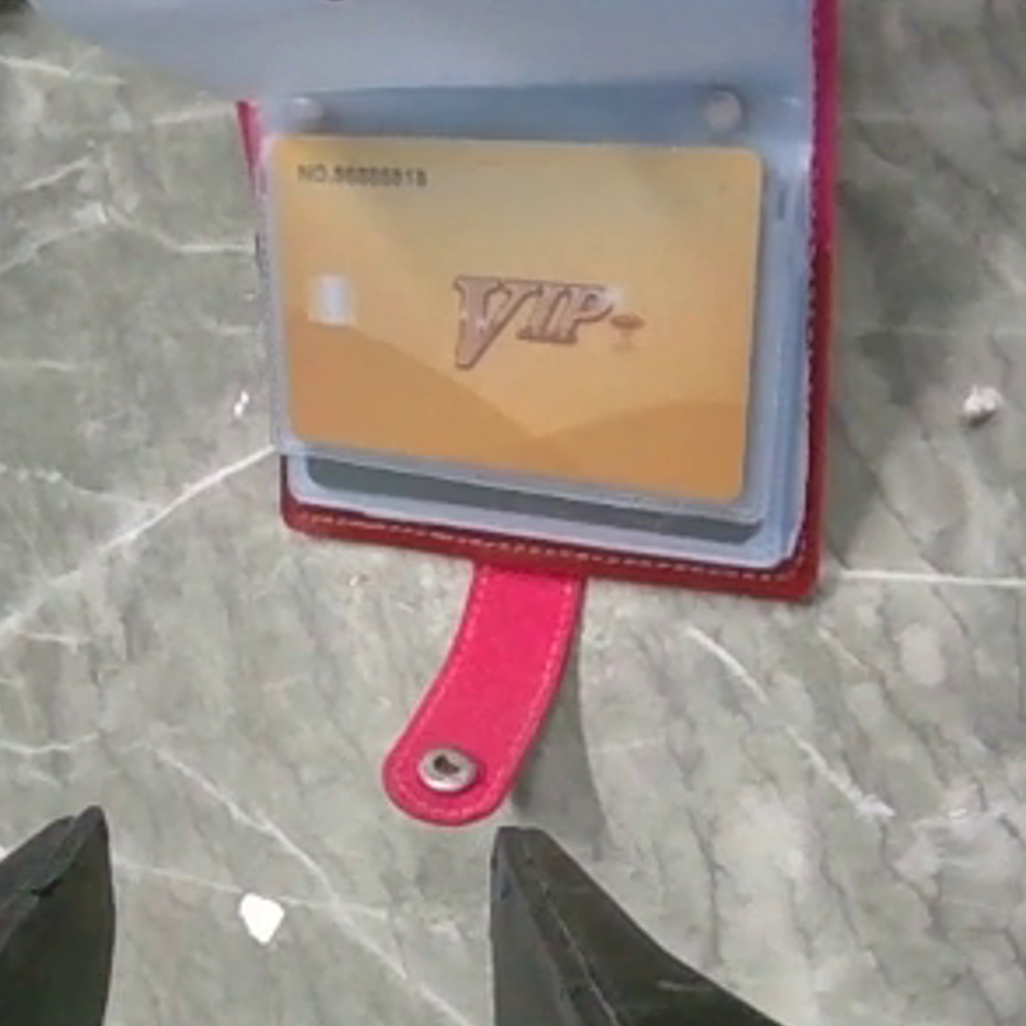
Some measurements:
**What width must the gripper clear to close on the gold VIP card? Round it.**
It's about 5 cm across.

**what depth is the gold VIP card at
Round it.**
I'd estimate 25 cm.

